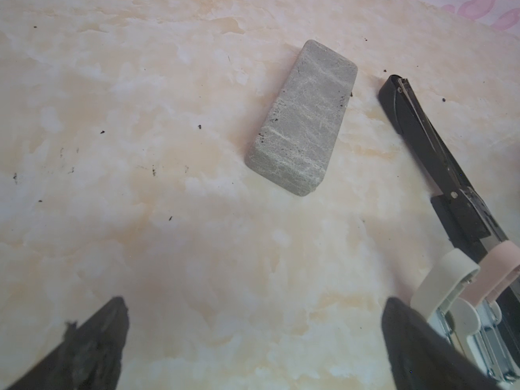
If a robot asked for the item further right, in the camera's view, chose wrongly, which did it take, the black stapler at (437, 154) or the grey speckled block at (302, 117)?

The grey speckled block.

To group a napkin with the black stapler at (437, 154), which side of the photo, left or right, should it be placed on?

Right.

